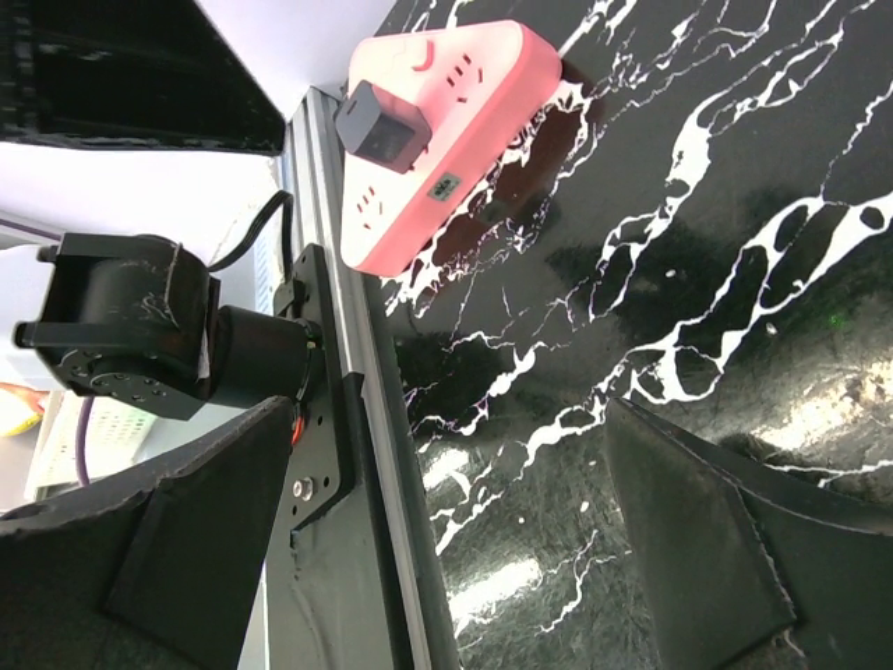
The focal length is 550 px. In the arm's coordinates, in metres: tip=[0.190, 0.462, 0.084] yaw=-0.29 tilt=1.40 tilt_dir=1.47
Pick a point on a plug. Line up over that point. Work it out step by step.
Plug: pixel (384, 126)
Spot straight below the gripper: (599, 453)
Offset right in the image ~ -0.048 m
Offset up in the image ~ 0.152 m
Image right, in the arm's axes = (cos(yaw), sin(yaw)) = (cos(-0.29), sin(-0.29)) = (0.958, -0.286)
Image up, in the arm's axes = (-sin(yaw), cos(yaw)) = (0.286, 0.958)
Move = offset right * image right + offset up * image up = -0.048 * (0.958, -0.286) + 0.152 * (0.286, 0.958) = (-0.003, 0.159) m
New position = tip + move = (0.190, 0.462) + (-0.003, 0.159) = (0.187, 0.621) m
Distance to move = sqrt((-0.003)**2 + 0.159**2) = 0.159 m
Already lined up (within 0.02 m)? 0.159 >= 0.02, so no
